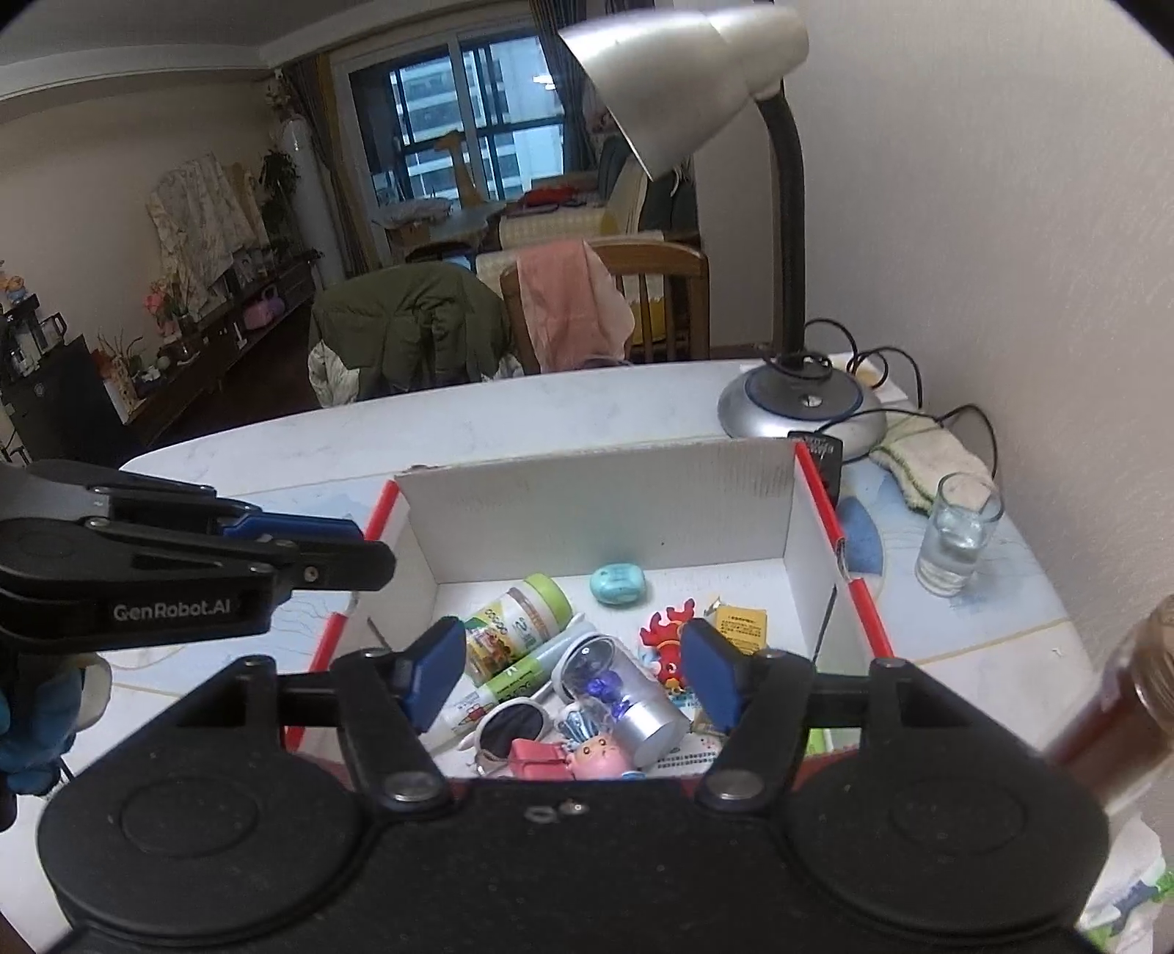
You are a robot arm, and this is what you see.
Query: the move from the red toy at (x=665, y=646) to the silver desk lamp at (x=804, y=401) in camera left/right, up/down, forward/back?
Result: right: 176 mm, up: 183 mm and forward: 202 mm
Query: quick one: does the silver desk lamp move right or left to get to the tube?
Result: left
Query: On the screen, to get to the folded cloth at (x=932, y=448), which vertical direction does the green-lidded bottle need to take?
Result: up
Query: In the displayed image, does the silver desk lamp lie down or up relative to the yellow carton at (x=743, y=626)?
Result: up
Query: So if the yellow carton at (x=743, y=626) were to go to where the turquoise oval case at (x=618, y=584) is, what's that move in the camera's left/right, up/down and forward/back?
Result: left: 66 mm, up: 14 mm and forward: 78 mm
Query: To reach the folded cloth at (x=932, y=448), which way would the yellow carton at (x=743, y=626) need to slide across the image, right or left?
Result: right
